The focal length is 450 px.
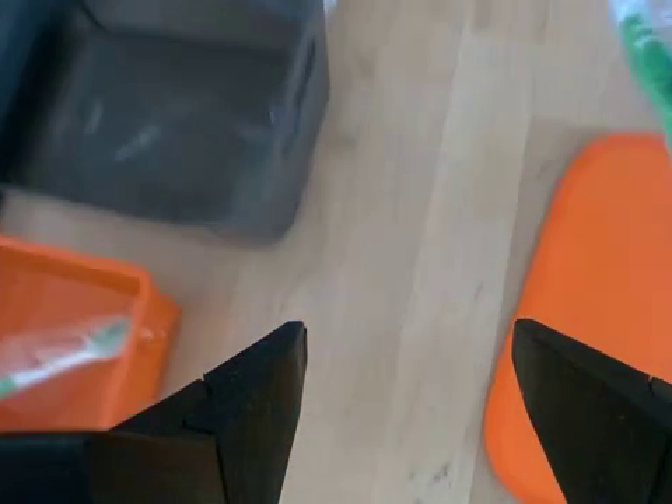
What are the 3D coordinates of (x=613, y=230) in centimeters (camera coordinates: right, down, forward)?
(14.4, -1.1, 22.5)

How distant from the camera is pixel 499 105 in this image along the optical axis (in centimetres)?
25.1

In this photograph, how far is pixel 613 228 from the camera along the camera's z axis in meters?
0.225

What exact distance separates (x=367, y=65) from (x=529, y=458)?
0.230 metres

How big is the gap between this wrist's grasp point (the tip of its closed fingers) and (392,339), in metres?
0.128

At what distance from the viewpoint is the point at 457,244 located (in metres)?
0.239

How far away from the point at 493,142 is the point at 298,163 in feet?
0.357

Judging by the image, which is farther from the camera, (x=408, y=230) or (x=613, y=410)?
(x=408, y=230)

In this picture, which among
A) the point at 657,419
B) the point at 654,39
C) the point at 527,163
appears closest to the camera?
the point at 657,419

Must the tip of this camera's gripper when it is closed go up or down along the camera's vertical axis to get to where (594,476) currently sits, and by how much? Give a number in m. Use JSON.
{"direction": "down", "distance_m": 0.017}

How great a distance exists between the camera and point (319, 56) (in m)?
0.222

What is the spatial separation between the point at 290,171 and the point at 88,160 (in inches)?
5.68

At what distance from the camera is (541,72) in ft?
0.826

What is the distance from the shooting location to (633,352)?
211mm

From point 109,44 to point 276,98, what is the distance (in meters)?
0.120

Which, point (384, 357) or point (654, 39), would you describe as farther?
point (384, 357)

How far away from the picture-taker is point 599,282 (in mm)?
221

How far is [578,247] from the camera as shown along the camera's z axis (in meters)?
0.226

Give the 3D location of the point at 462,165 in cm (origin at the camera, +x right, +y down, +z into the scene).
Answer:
(7.0, -4.8, 24.7)

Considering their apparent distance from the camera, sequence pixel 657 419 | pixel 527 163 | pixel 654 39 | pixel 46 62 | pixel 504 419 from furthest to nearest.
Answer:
pixel 46 62 > pixel 527 163 > pixel 504 419 > pixel 654 39 > pixel 657 419

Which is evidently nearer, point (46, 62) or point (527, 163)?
point (527, 163)

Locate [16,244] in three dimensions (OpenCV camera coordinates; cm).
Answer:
(-14.3, -0.3, 21.2)

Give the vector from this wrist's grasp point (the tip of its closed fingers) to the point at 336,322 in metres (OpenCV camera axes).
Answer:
(-0.016, 0.017, 0.131)

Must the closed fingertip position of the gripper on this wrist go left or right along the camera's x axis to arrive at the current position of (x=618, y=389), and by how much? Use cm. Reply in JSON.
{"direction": "right", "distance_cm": 2.6}

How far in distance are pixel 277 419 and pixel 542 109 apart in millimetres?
234

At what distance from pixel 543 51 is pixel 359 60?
0.107 meters

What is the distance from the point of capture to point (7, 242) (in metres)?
0.213
